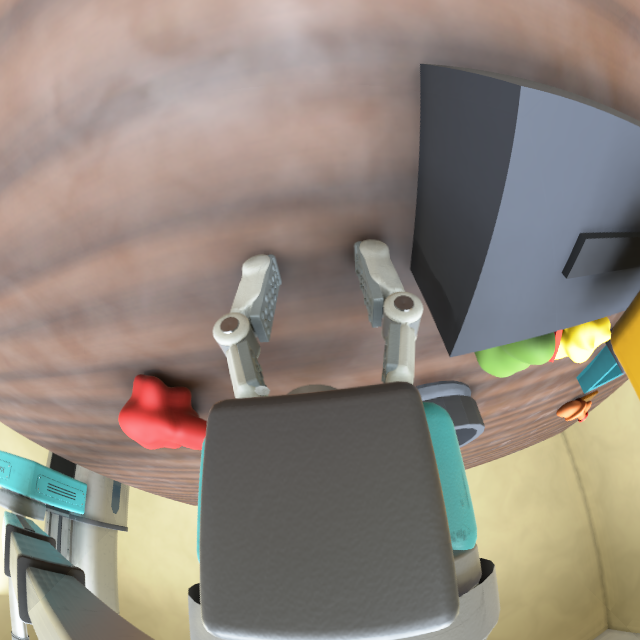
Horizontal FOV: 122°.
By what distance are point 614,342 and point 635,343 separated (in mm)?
11

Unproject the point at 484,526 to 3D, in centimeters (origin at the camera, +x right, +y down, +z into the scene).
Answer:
(134.4, 168.7, 179.3)

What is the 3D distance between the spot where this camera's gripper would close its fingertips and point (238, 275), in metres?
0.04

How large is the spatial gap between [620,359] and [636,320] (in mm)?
16

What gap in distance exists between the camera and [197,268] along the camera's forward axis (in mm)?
121

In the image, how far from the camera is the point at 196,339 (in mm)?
157

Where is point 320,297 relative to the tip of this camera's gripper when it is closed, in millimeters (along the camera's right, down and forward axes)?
(2, 7, 25)

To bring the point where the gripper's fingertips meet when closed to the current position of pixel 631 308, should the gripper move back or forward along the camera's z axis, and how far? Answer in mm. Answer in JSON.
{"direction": "back", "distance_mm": 60}

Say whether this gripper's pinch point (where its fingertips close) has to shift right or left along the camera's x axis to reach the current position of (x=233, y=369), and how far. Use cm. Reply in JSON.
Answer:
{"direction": "left", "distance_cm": 2.4}

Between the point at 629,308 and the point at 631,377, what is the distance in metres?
0.02

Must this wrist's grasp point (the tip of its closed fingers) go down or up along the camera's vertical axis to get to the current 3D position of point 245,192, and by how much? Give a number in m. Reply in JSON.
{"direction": "up", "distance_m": 0.028}

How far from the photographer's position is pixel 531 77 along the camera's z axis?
6.5cm

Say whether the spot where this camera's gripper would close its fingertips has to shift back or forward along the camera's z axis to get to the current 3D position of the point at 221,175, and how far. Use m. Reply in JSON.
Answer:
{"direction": "back", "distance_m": 0.027}

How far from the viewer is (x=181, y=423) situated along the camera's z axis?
168 mm

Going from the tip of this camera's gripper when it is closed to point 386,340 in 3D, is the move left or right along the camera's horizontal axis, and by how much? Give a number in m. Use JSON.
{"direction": "right", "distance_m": 0.022}

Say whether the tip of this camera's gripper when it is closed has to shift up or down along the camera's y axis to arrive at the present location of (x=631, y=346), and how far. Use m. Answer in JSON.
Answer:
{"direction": "down", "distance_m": 0.026}

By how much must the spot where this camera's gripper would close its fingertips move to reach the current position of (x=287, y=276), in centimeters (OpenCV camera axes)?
(-1.2, -0.2, 1.2)

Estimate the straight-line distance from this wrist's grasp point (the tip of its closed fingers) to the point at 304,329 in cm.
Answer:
4.8

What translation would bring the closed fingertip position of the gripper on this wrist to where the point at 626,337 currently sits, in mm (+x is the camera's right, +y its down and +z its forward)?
(102, 23, -58)

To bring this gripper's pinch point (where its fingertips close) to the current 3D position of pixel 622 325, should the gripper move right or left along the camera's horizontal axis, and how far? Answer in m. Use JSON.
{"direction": "right", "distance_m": 0.102}
